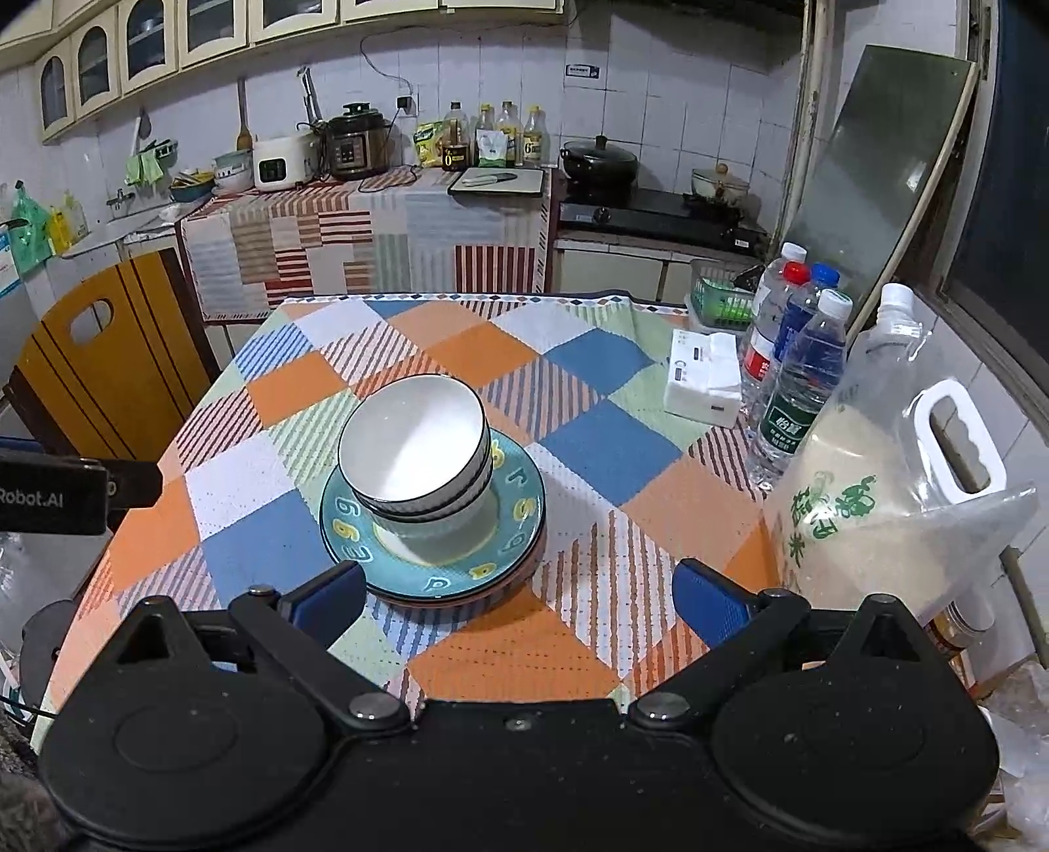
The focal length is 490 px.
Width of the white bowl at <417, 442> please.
Roughly 0.117 metres
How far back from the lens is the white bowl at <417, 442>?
Roughly 0.370 metres
